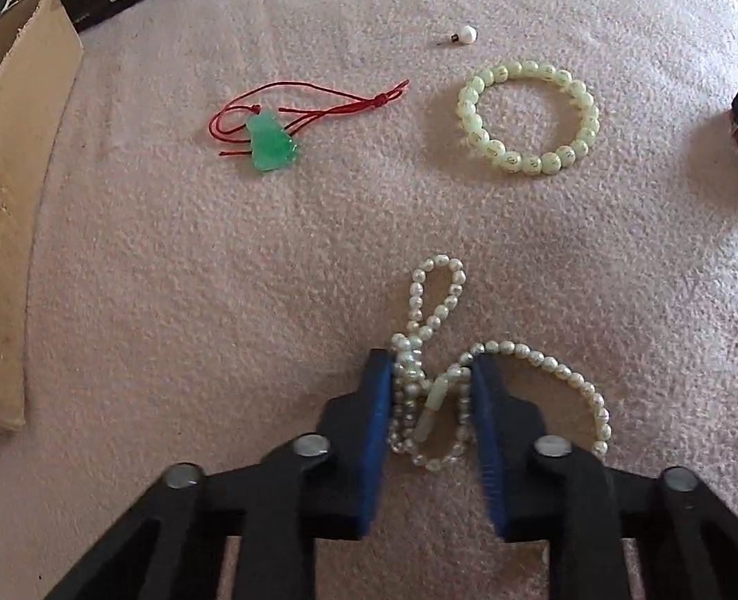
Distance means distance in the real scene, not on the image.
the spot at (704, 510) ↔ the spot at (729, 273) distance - 4.3 inches
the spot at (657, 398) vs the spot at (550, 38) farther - the spot at (550, 38)
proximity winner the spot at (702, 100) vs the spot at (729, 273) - the spot at (729, 273)
